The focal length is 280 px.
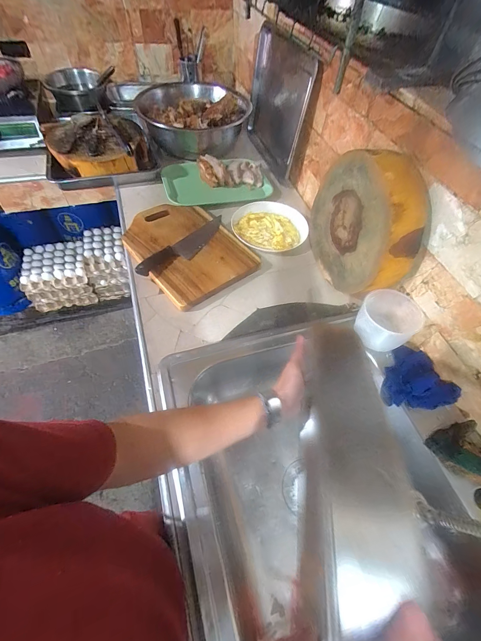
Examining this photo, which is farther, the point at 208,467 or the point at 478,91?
the point at 208,467

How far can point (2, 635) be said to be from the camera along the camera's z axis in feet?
0.494

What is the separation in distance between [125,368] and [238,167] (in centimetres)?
116.4

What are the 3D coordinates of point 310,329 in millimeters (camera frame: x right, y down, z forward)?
(111, 14, 446)

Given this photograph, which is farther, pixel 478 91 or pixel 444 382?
pixel 444 382

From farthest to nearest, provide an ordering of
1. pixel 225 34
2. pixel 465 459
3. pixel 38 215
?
pixel 38 215
pixel 225 34
pixel 465 459

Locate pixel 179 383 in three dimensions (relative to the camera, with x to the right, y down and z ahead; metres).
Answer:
(-0.121, 0.125, 0.562)

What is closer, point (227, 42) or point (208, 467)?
point (208, 467)

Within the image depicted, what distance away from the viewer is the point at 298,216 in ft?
2.903

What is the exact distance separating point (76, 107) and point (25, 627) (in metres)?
1.790

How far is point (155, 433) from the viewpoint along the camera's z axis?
350 millimetres

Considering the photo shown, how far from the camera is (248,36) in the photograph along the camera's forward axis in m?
1.182

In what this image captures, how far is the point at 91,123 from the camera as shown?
1.007 m

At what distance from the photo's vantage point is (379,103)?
579 millimetres

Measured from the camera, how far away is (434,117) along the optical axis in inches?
18.87

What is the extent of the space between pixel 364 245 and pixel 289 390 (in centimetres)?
36.1

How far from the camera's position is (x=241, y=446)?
63.3cm

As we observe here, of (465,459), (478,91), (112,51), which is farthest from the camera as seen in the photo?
(112,51)

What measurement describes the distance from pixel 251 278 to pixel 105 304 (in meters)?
1.243

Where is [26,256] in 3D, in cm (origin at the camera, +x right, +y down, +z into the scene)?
(-111.9, -33.6, 147.3)

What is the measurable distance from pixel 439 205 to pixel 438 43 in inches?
13.06

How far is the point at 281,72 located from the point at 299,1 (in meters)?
0.184

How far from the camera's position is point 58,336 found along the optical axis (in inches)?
64.11
